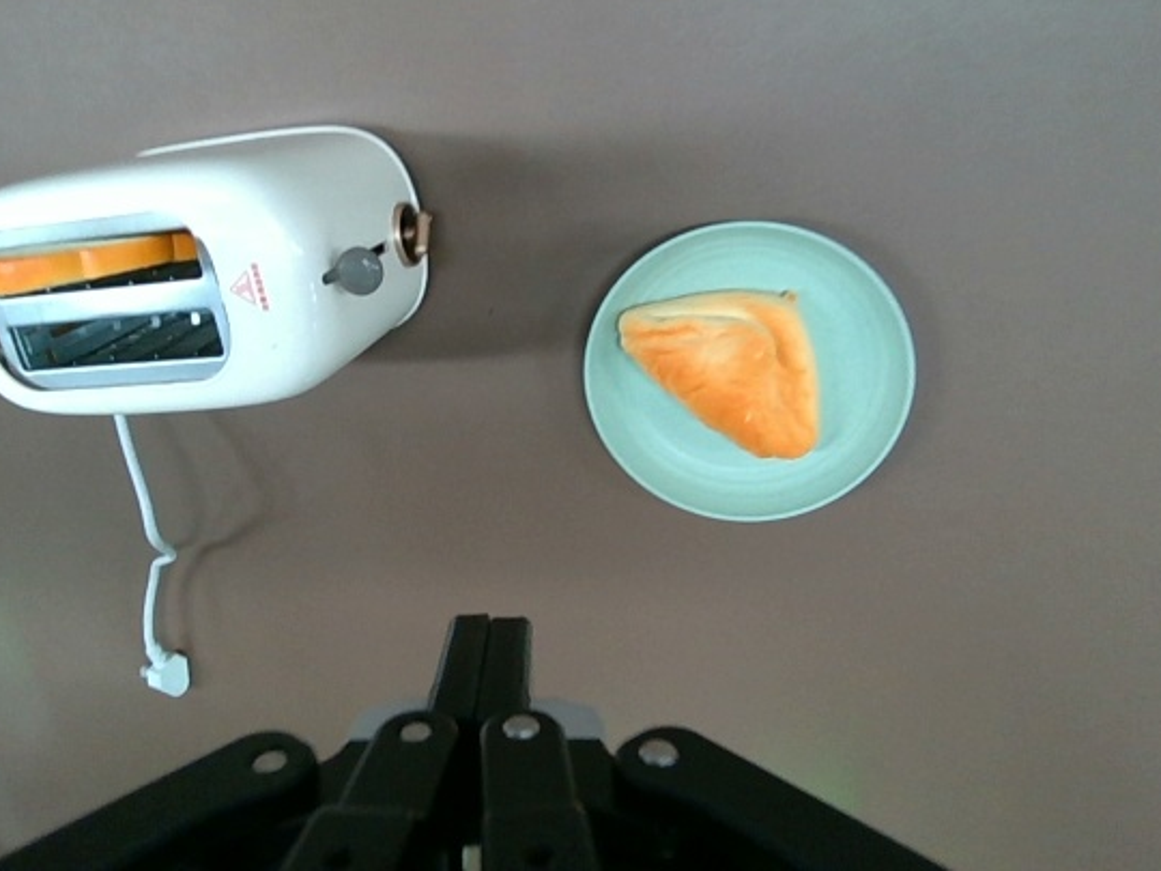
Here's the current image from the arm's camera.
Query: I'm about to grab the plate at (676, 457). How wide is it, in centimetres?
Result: About 20.1 centimetres.
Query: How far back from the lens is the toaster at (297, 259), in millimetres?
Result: I'd say 398 millimetres.
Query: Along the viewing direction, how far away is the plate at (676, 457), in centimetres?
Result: Maybe 55.5 centimetres.
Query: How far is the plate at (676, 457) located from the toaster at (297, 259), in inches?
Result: My estimate is 11.1 inches.
